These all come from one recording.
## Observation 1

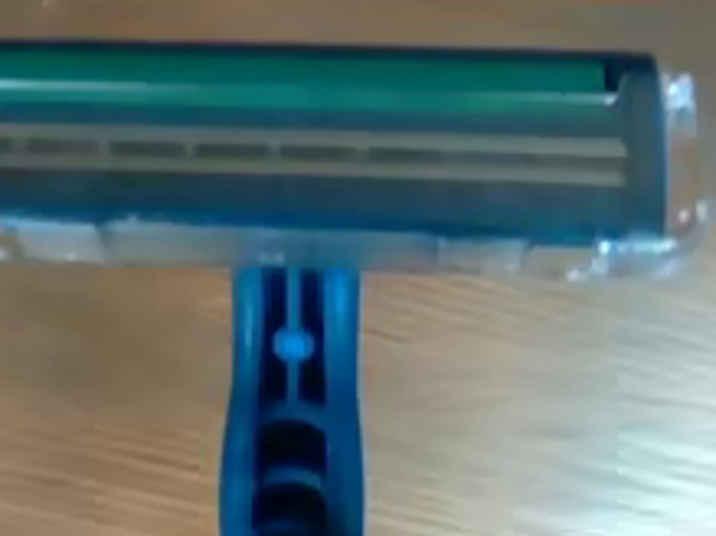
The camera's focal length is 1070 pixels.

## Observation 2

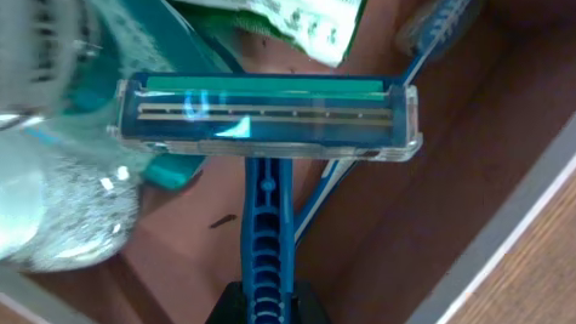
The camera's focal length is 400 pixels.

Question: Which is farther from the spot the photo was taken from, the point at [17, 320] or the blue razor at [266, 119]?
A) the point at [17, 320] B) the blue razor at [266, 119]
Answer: A) the point at [17, 320]

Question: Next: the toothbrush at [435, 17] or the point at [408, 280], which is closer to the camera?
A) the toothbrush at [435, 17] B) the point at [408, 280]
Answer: B) the point at [408, 280]

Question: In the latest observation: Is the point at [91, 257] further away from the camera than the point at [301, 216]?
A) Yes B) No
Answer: B) No

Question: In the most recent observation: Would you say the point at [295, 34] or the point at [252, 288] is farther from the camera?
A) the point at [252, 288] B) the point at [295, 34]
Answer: B) the point at [295, 34]

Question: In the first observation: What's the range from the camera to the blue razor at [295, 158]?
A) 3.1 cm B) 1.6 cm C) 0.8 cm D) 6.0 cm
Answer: D) 6.0 cm

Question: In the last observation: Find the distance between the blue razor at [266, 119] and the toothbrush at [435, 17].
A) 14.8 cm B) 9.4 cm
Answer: A) 14.8 cm

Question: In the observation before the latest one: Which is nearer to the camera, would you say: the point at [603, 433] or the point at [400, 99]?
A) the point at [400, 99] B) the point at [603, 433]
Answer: A) the point at [400, 99]

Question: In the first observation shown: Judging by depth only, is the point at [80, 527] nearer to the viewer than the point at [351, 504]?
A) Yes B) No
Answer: B) No

